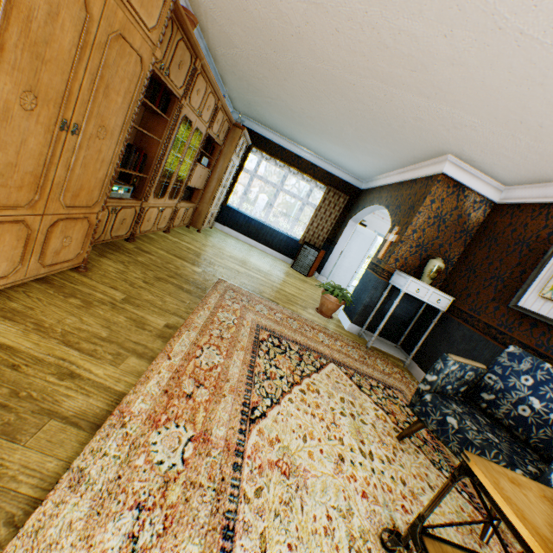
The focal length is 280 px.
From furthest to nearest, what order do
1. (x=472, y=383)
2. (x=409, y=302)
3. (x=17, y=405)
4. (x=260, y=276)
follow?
(x=260, y=276) > (x=409, y=302) > (x=472, y=383) > (x=17, y=405)

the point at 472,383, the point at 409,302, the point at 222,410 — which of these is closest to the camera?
the point at 222,410

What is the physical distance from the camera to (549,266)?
3.14 m

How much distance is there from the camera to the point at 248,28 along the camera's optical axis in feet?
11.8

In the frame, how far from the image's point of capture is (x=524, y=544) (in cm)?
98

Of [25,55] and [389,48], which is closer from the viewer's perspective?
[25,55]

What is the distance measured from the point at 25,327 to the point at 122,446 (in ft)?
3.46

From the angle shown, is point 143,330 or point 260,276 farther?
point 260,276

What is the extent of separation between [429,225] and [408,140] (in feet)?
4.58

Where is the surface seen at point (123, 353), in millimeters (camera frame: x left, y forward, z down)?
(1053, 1909, 534)

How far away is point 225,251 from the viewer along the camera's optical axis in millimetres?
6227

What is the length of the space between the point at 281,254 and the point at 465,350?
582 centimetres

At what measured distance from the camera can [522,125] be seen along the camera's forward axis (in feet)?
9.29

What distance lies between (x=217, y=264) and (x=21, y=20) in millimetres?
3815

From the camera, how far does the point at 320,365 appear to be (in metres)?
3.09

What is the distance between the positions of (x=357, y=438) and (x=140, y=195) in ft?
12.4

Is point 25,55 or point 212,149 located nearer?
point 25,55

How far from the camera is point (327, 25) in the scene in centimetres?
283

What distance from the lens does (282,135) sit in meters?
7.74

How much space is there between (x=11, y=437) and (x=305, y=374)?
2.15 metres

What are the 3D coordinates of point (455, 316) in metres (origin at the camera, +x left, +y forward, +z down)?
(-2.71, 4.17, 0.61)

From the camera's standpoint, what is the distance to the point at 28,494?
1.03 metres

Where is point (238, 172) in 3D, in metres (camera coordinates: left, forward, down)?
(1.10, 8.07, -3.04)
